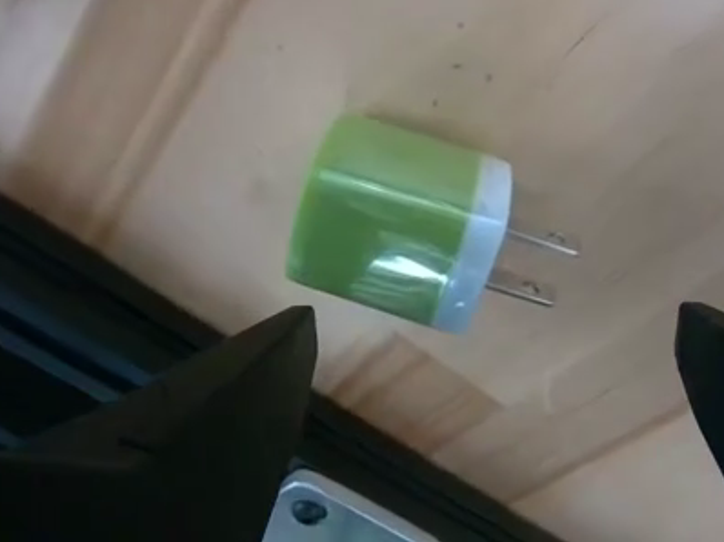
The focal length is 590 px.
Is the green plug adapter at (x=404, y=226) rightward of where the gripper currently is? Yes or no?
no
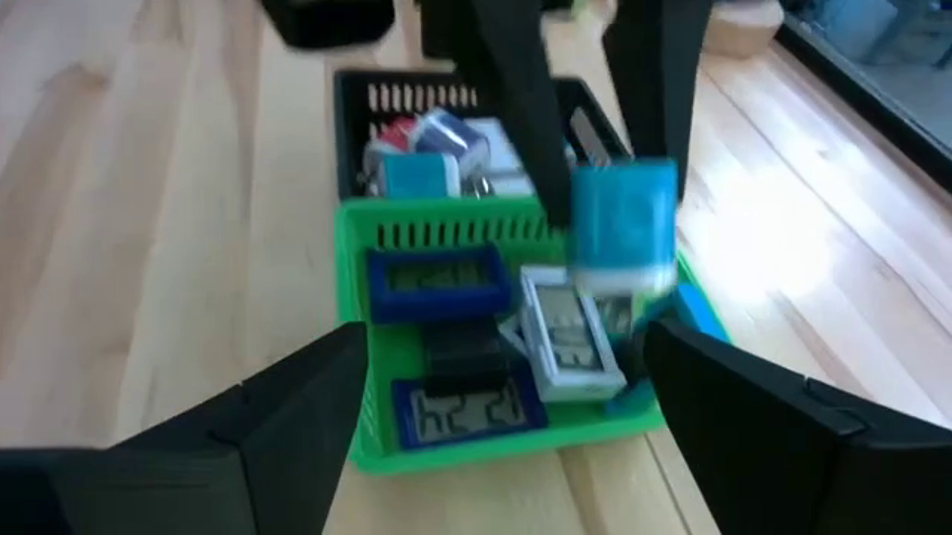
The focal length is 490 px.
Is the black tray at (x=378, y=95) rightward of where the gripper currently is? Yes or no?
no
